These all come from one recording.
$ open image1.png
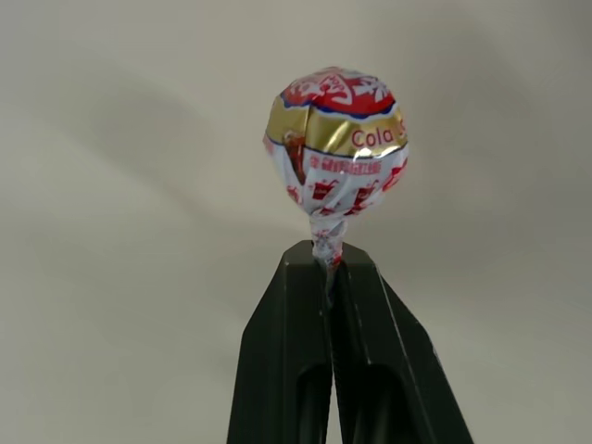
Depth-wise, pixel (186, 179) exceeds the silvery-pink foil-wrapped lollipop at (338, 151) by 5 centimeters.
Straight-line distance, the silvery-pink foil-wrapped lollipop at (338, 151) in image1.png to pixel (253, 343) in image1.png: 4 centimeters.
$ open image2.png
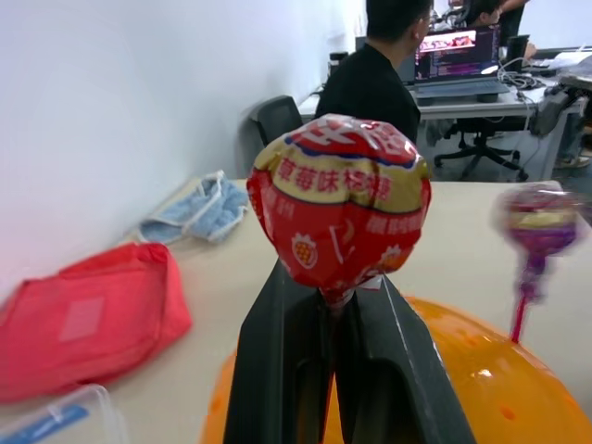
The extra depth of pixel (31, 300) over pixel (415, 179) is 50 centimeters.
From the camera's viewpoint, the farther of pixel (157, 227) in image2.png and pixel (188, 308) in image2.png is pixel (157, 227) in image2.png.
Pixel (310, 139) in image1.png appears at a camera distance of 7 centimeters.
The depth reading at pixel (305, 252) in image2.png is 6 centimeters.
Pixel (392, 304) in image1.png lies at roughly 7 centimeters from the camera.
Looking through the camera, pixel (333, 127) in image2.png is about 6 centimeters away.
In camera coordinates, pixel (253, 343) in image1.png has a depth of 6 centimeters.
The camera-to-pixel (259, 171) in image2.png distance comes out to 7 centimeters.
